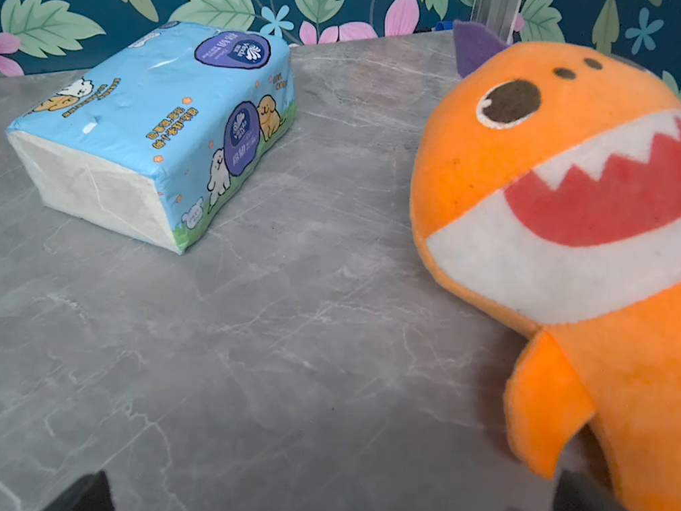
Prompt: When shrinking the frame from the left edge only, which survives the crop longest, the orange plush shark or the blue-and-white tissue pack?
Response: the orange plush shark

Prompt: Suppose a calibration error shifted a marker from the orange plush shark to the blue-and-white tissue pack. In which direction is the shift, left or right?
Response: left

